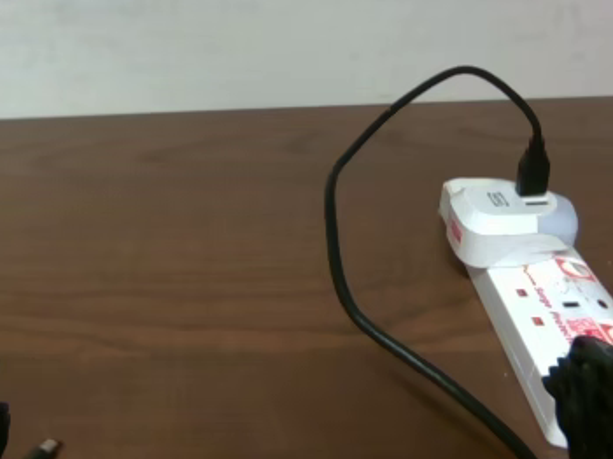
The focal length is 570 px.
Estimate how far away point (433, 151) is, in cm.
50.6
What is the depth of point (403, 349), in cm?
30.5
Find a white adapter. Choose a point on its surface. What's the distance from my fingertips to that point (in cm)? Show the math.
Where the fingertips would meet: pixel (255, 404), depth ≈ 9.5 cm
White adapter: pixel (549, 302), depth ≈ 29.5 cm
Ahead = object depth - fingertip depth = 29.5 - 9.5 = 20.0 cm
Right of the fingertips ≈ 15.2 cm
Down from the fingertips ≈ 2.1 cm
Total distance = √(ahead² + right² + down²) = √(20.0² + 15.2² + 2.1²) = 25.2 cm
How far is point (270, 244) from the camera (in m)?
0.40
